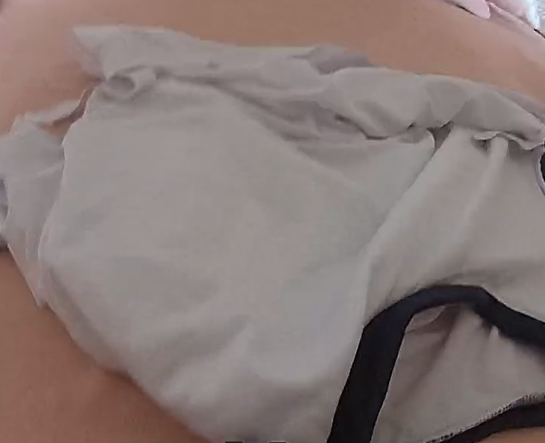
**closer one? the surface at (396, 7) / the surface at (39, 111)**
the surface at (39, 111)

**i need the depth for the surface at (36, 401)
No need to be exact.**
about 13 centimetres

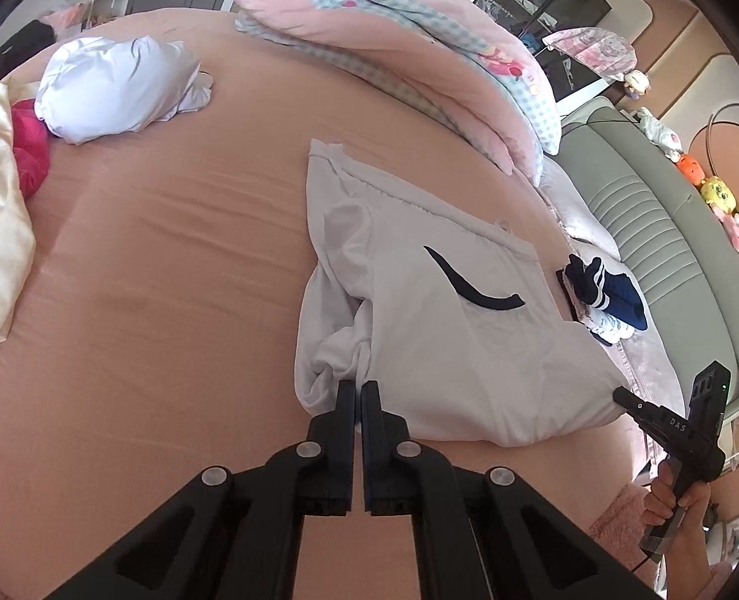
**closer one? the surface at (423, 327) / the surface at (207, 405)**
the surface at (207, 405)

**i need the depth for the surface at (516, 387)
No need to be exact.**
about 24 centimetres

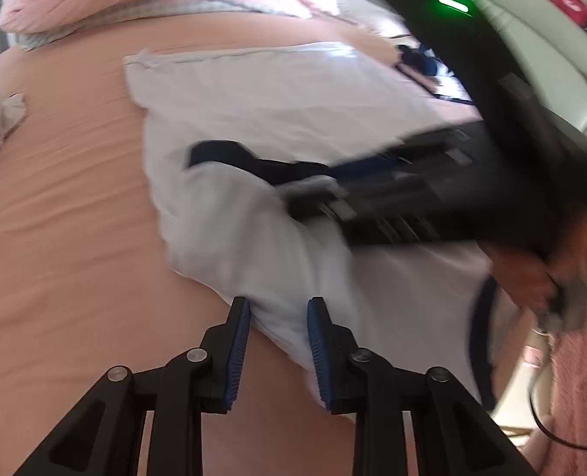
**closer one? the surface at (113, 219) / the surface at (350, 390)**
the surface at (350, 390)

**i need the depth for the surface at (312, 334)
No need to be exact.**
about 10 centimetres

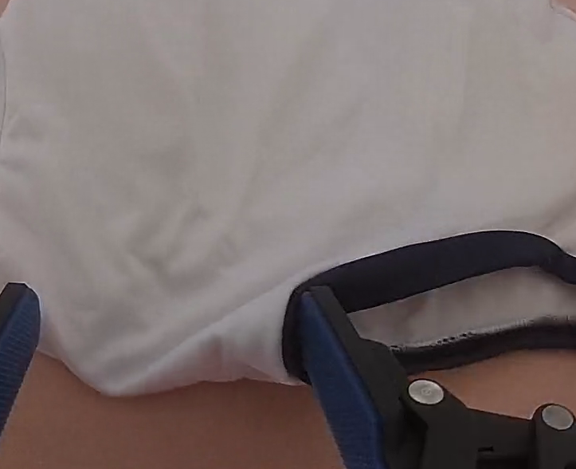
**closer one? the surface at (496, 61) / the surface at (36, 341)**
the surface at (36, 341)

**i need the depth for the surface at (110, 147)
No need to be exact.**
about 15 centimetres

